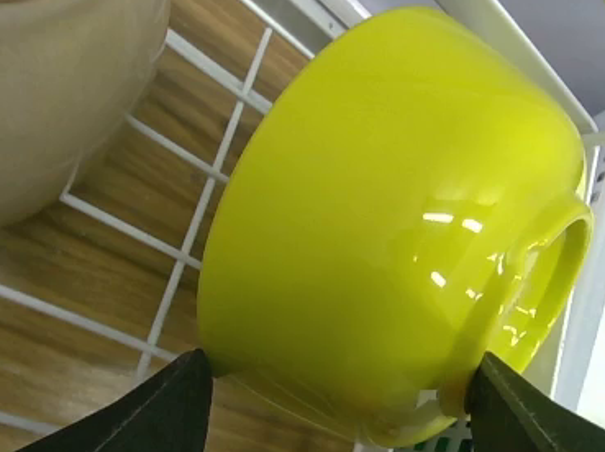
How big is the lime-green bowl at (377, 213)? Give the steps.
Actual span ~ 8.9 cm
Edge pixels: (300, 418), (498, 56)
Span in the image = sqrt((498 - 300)**2 + (418 - 56)**2) = 413 px
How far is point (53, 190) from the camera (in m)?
0.141
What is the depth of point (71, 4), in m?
0.104
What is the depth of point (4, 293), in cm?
18.3
